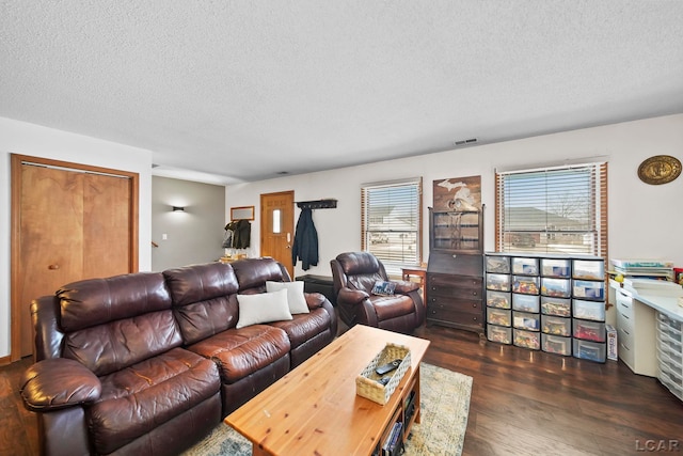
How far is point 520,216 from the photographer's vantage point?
127 inches

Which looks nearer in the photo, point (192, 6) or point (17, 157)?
point (192, 6)

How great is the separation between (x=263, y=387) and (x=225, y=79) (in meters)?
2.30

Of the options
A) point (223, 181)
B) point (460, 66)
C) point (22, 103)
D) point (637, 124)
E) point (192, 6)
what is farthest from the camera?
point (223, 181)

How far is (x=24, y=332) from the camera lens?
2678 mm

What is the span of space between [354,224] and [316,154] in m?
1.40

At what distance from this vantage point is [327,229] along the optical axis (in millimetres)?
4863

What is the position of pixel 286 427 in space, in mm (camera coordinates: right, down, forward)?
(-236, 855, 1104)

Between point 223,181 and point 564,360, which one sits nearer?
point 564,360

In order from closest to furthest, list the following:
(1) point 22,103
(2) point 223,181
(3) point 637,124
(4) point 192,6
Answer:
(4) point 192,6 < (1) point 22,103 < (3) point 637,124 < (2) point 223,181

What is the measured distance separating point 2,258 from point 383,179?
4528 millimetres

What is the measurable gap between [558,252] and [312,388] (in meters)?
3.20

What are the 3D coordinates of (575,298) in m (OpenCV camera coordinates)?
(2.39, 0.72, 2.63)

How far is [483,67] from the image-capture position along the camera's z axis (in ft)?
5.81

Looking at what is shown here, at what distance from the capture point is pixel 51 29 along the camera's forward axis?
1.42 metres

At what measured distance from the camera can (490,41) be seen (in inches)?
59.6

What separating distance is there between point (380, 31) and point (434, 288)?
9.40 ft

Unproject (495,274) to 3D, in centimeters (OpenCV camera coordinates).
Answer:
(180, 55, 301)

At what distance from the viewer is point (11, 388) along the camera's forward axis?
2.16 meters

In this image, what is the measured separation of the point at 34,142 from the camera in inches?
106

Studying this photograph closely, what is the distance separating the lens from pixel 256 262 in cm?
283

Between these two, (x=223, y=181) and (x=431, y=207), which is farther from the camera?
(x=223, y=181)

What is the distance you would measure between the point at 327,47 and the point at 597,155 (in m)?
3.14
